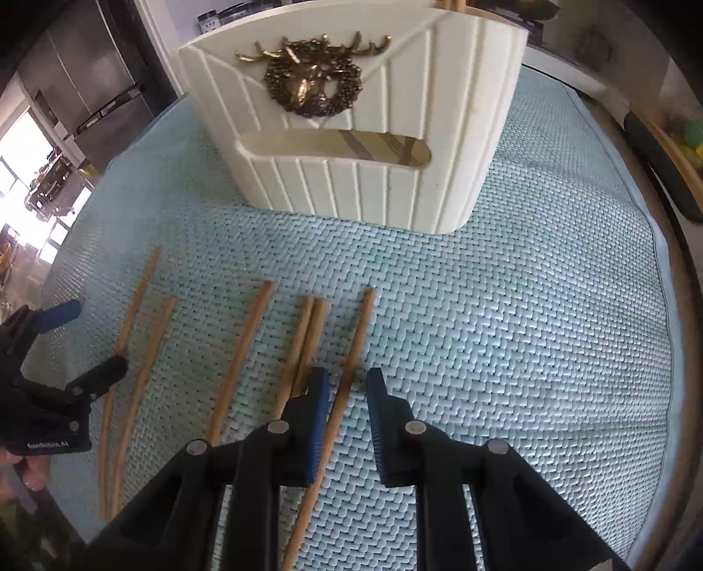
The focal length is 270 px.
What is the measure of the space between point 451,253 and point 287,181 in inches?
4.28

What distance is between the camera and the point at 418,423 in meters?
0.080

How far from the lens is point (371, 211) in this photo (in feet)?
0.509

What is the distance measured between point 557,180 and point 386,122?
0.193 meters

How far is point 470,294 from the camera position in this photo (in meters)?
0.142

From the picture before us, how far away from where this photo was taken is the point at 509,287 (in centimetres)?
14.1

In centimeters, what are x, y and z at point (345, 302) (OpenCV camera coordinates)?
(-0.1, -0.1, 14.7)

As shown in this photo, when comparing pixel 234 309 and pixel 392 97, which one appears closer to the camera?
pixel 392 97

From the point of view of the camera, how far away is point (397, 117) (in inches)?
3.67

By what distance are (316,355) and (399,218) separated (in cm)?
9.2

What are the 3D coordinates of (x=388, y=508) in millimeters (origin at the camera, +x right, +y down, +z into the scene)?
(20, 102, 105)

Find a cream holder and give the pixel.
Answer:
(351, 145)

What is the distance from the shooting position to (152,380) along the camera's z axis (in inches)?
5.49

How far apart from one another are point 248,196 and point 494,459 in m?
0.197

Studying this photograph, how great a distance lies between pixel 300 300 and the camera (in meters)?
0.150

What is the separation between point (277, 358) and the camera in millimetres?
138

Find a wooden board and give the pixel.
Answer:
(672, 153)

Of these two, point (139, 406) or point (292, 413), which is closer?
point (292, 413)

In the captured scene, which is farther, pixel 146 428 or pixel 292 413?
pixel 146 428
